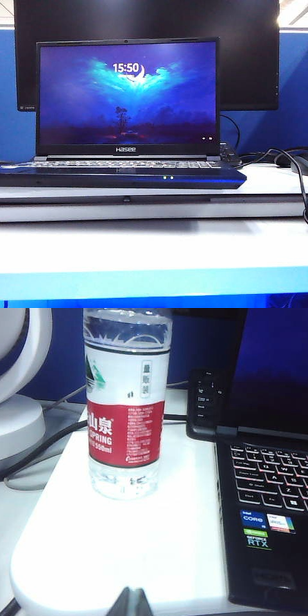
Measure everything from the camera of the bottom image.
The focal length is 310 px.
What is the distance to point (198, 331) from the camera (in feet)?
1.744

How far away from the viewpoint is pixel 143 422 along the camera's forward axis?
0.803 feet

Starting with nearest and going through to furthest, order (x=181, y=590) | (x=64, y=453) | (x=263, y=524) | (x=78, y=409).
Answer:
(x=181, y=590)
(x=263, y=524)
(x=64, y=453)
(x=78, y=409)

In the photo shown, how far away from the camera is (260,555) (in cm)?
21.4

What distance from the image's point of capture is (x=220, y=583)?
20.1cm

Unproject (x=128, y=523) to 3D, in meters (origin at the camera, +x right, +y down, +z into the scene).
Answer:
(-0.020, 0.049, 0.247)

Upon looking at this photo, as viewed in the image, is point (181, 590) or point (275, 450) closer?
point (181, 590)

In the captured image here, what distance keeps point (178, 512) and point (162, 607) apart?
0.087 metres

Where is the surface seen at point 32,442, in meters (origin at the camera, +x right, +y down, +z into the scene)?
(-0.154, -0.025, 0.404)

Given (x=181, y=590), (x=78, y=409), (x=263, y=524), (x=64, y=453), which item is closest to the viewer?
(x=181, y=590)

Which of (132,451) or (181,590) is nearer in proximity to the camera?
(181,590)

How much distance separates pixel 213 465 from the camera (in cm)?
33.6

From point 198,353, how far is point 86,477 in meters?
0.355

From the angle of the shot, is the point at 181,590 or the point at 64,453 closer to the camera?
the point at 181,590

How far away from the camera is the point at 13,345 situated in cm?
38.4

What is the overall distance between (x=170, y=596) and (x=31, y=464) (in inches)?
11.06

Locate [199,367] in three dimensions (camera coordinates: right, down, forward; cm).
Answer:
(8.2, -16.9, 56.1)

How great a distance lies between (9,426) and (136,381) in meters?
0.227

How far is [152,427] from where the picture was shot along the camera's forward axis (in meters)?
0.252

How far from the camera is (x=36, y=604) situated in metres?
0.189

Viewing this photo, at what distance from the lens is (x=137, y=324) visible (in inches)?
8.21

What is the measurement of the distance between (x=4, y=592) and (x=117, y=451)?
140 millimetres

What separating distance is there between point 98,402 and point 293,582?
18.3cm
